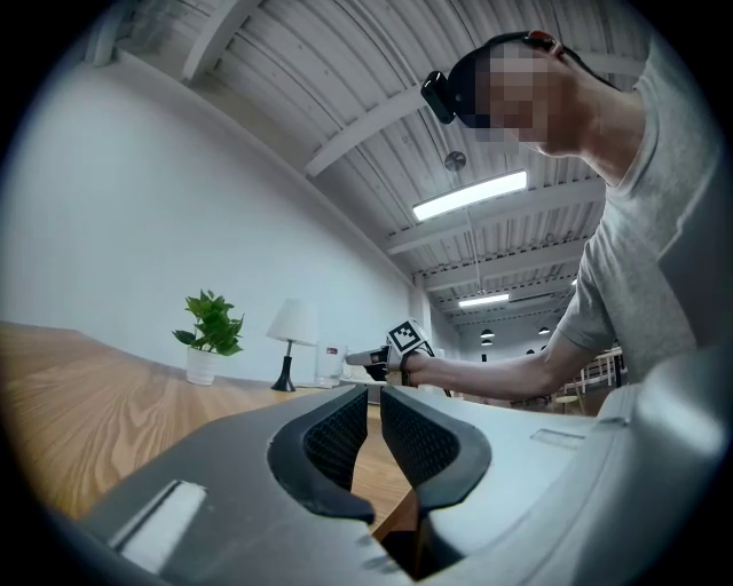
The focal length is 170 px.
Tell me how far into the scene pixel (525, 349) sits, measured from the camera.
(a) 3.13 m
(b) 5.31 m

(a) 3.13 m

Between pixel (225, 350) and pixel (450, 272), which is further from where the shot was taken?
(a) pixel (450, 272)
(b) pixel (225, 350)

(a) pixel (450, 272)

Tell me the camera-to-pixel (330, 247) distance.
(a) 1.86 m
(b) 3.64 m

(a) 1.86 m

